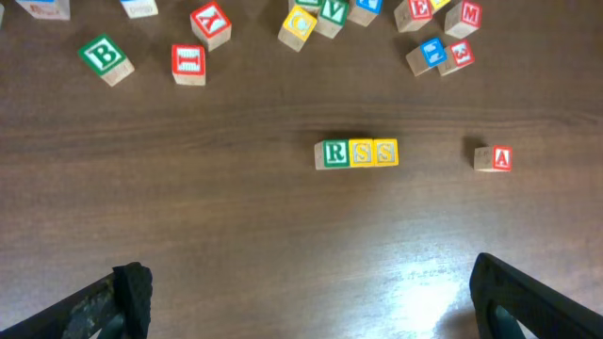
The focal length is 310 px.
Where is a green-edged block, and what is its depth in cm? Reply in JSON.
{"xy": [101, 53], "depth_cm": 28.1}
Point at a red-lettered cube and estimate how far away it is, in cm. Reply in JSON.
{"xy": [187, 55], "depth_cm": 30.1}
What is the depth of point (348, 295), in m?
0.36
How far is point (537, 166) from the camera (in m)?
0.45
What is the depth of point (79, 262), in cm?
29.4
